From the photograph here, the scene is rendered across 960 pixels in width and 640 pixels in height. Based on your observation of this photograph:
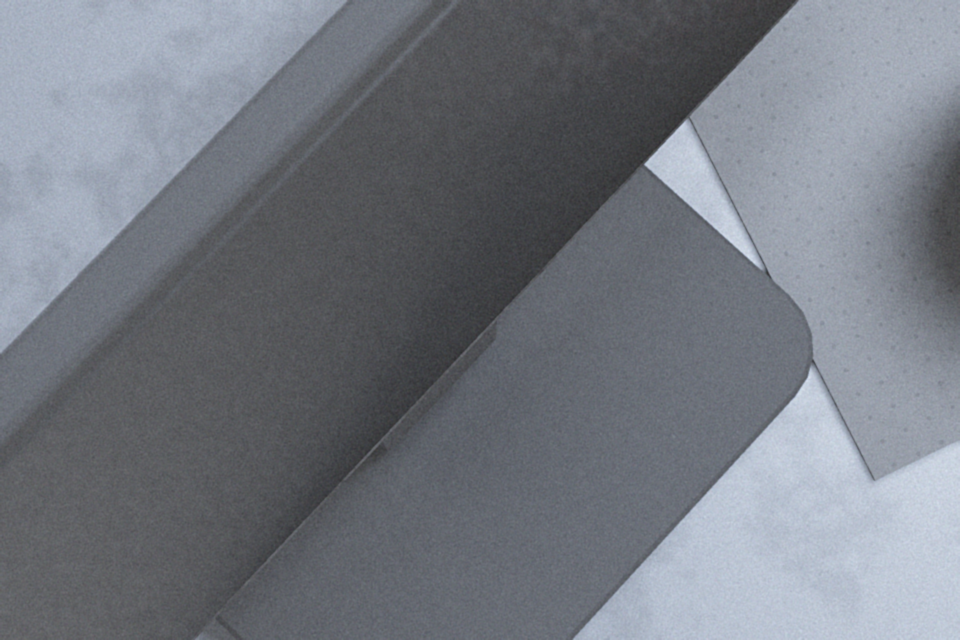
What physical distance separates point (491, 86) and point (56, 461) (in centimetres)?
9.5

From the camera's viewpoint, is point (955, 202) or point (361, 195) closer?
point (361, 195)

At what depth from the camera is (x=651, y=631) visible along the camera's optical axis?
0.705m

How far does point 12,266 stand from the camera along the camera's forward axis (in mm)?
726

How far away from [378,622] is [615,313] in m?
0.136

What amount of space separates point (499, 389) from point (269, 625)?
0.114 metres

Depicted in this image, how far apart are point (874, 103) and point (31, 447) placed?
0.525 metres

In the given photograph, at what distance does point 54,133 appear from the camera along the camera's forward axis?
2.407ft

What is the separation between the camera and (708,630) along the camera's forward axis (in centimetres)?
70.5

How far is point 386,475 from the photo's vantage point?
27.62 inches

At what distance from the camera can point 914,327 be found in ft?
2.360

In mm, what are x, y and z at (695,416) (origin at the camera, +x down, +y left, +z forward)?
(34, -75, 704)

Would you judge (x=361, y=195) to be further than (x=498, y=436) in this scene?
No

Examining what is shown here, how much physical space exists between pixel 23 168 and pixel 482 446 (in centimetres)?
19.6

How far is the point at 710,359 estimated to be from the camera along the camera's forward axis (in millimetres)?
708

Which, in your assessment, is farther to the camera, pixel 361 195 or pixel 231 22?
pixel 231 22

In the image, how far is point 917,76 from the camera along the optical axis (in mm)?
734

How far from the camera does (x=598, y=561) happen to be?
69.7cm

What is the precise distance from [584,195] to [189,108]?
25.6 cm

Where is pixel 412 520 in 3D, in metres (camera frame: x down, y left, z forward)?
(0.070, 0.023, 0.699)

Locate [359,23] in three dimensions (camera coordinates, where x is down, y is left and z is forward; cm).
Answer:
(-3.7, 1.5, 25.4)
